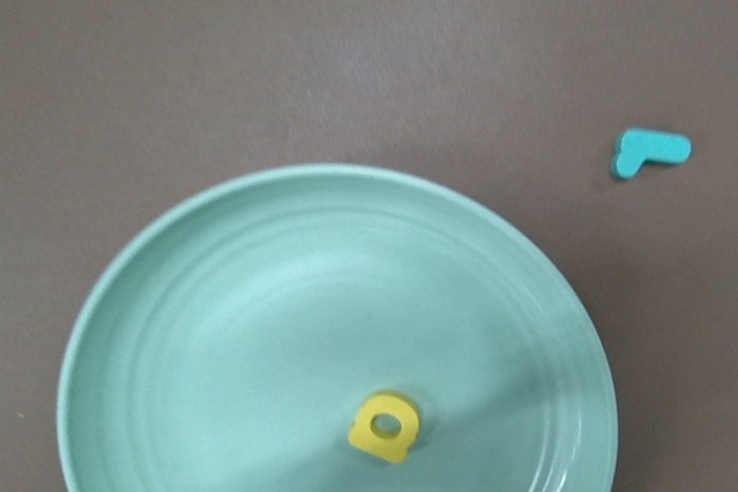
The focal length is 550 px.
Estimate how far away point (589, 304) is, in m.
0.213
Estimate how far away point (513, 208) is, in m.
0.206
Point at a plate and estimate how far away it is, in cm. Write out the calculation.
Position in the image: (177, 334)
Opposite edges: (57, 405), (616, 405)
Size in the image = 616 - 57 = 559 px
Real size ≈ 19.5 cm
Depth = focal length · real size / size in the image = 550 · 19.5 / 559 = 19.2 cm
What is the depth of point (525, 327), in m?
0.203
